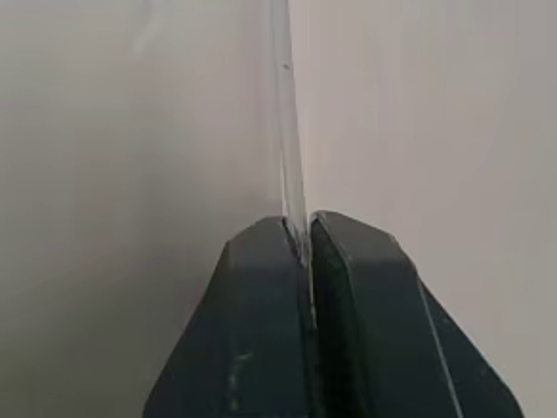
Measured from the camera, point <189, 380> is 6 cm away.
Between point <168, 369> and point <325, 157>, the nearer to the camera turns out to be point <168, 369>.
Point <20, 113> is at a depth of 12 cm.
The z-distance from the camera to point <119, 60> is 13 cm.
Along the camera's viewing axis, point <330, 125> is 12 cm out.
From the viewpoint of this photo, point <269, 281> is 7 cm away.
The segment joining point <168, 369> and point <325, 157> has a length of 6 cm.
